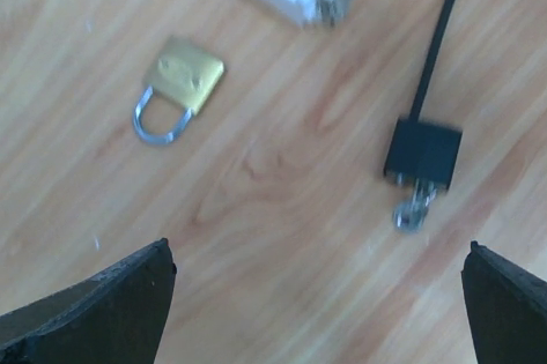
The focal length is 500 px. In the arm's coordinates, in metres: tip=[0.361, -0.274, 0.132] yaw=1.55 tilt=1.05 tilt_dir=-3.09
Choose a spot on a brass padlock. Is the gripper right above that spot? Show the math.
Brass padlock: at (183, 75)
Where the gripper would land: (347, 261)
Offset right in the image ≈ -0.087 m
Offset up in the image ≈ 0.098 m
Image right, in the arm's axes = (cos(yaw), sin(yaw)) = (cos(1.55), sin(1.55)) = (0.021, 1.000)
Image up, in the arm's axes = (-sin(yaw), cos(yaw)) = (-1.000, 0.021)
Move = offset right × image right + offset up × image up = -0.087 × (0.021, 1.000) + 0.098 × (-1.000, 0.021) = (-0.100, -0.085) m
Target = tip + move = (0.361, -0.274) + (-0.100, -0.085) = (0.261, -0.359) m
Distance to move = √((-0.100)² + (-0.085)²) = 0.131 m
Lined up (within 0.02 m)? 0.131 ≥ 0.02, so no
